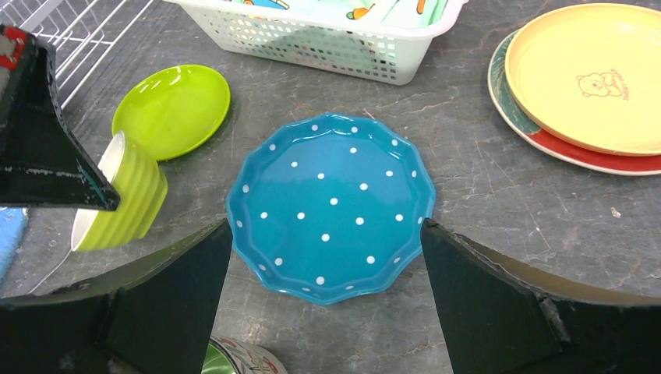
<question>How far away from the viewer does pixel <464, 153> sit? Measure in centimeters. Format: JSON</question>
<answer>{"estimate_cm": 34.8}</answer>
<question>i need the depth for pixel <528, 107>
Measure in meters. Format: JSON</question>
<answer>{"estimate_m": 0.326}</answer>
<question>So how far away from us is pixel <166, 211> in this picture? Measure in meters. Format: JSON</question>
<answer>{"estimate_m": 0.362}</answer>
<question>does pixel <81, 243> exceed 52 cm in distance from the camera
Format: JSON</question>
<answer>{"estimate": false}</answer>
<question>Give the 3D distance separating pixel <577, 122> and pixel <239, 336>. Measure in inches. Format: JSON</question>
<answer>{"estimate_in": 15.0}</answer>
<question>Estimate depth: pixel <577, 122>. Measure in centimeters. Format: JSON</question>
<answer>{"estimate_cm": 33.3}</answer>
